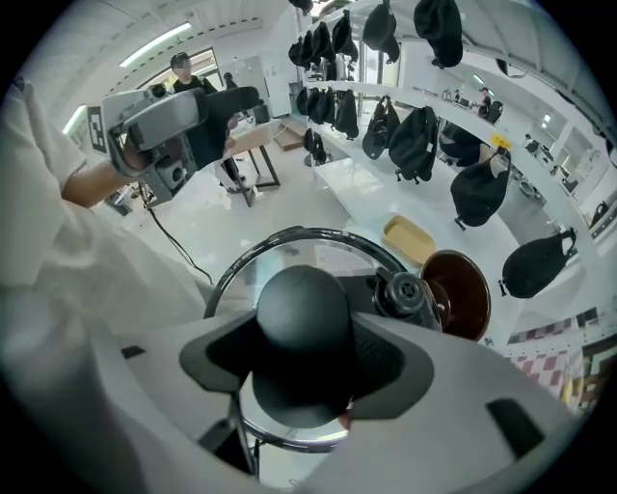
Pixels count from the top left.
Next: the round black knob at pixel (304,309) or the point at (258,288), which is closer to the camera? Comparing how far the round black knob at pixel (304,309) and the point at (258,288) are from the camera, the nearer is the round black knob at pixel (304,309).
Given 7cm, is the black valve at pixel (406,294) nearer the camera than that? Reply YES or NO. NO
Measure the round black knob at pixel (304,309) to the black valve at pixel (406,294), straight line. Measured in 3D, the distance from the round black knob at pixel (304,309) to the black valve at pixel (406,294) is 8.5cm.
Distance between the point at (276,240) and the point at (415,154) please The direct distance between the point at (276,240) and the point at (415,154) works out to 54.5cm.
What's the distance to the point at (371,225) from the camera position? The distance between the lens and the point at (371,225) is 47.1cm.
Say the depth of the point at (319,126). The photo places the point at (319,126) at a depth of 99.1cm.
